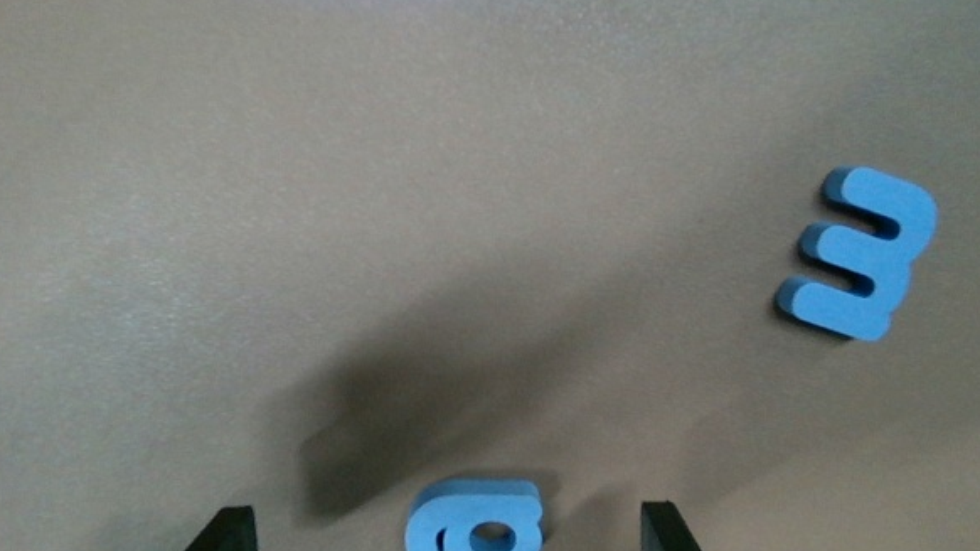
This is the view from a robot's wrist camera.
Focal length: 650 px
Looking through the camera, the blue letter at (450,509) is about 6 in away.
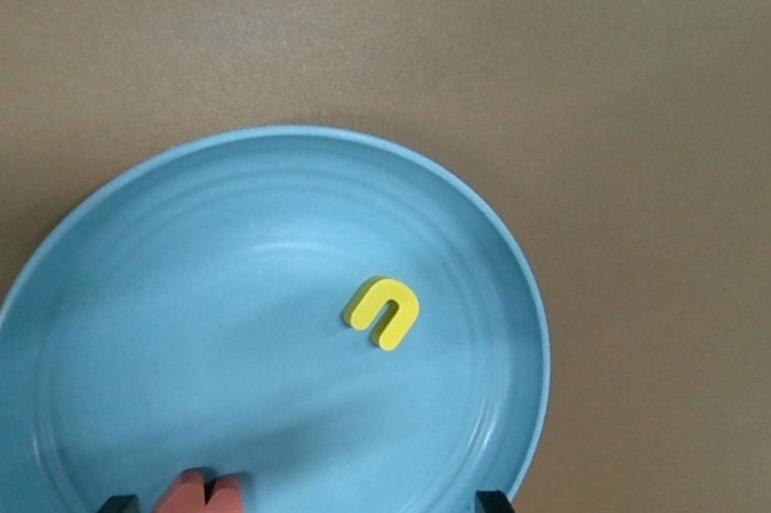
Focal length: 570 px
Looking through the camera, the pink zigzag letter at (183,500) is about 8 in away.
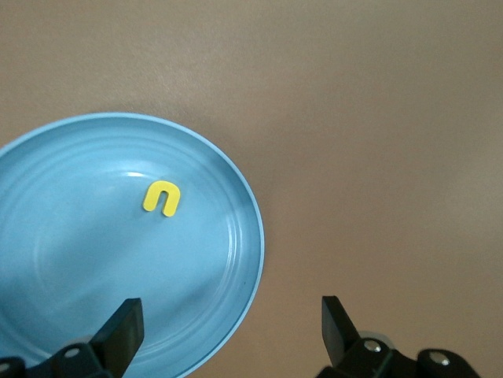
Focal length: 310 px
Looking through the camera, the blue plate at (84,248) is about 8 in away.
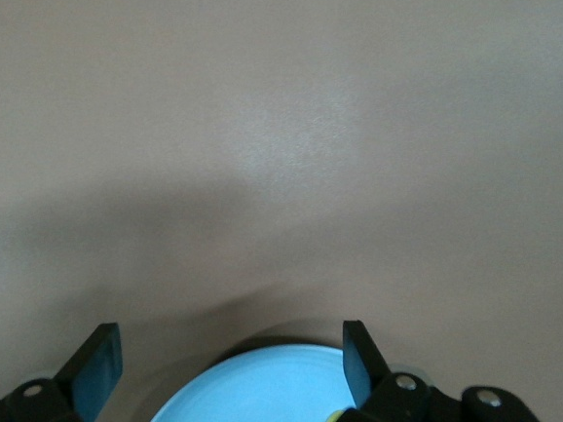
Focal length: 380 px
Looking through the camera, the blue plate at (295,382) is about 9 in away.
